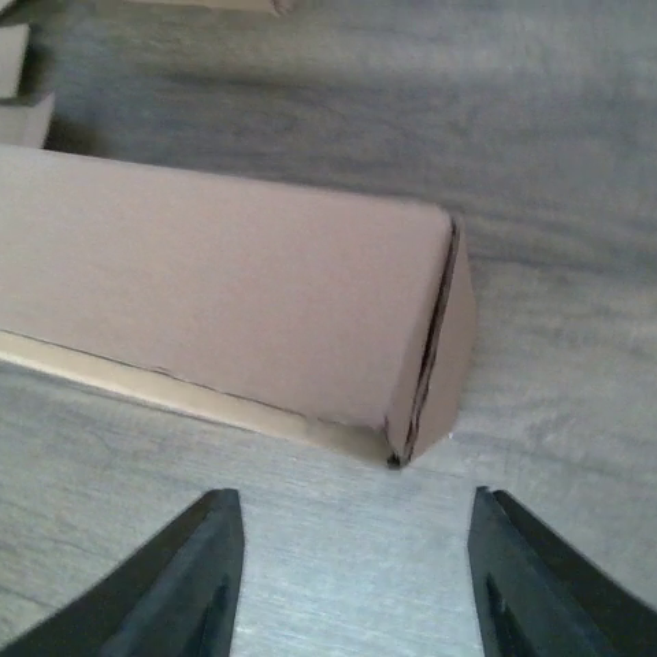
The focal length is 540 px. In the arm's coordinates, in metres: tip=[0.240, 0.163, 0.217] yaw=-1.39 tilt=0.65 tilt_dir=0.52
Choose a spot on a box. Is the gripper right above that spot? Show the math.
Box: pixel (318, 304)
Where the gripper would land: (446, 453)
Offset right in the image ≈ -0.015 m
Offset up in the image ≈ 0.044 m
Image right, in the arm's axes = (cos(yaw), sin(yaw)) = (cos(-1.39), sin(-1.39)) = (0.180, -0.984)
Image up, in the arm's axes = (-sin(yaw), cos(yaw)) = (0.984, 0.180)
Move = offset right · image right + offset up · image up = -0.015 · (0.180, -0.984) + 0.044 · (0.984, 0.180) = (0.041, 0.023) m
Goal = tip + move = (0.240, 0.163) + (0.041, 0.023) = (0.281, 0.186) m
Length of the move = √(0.041² + 0.023²) = 0.047 m
Lined up (within 0.02 m)? 0.047 ≥ 0.02, so no
